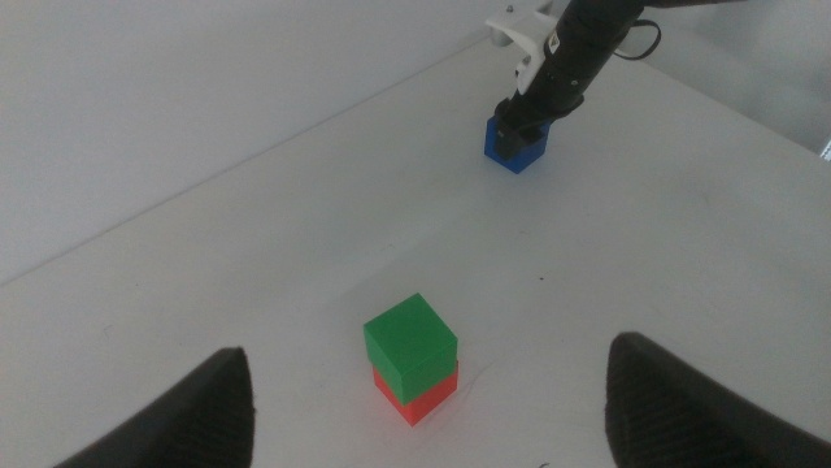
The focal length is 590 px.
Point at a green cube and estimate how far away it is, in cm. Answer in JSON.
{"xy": [410, 339], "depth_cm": 41.8}
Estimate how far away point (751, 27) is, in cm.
79.5
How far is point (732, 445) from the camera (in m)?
0.076
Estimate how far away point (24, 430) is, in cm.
50.0
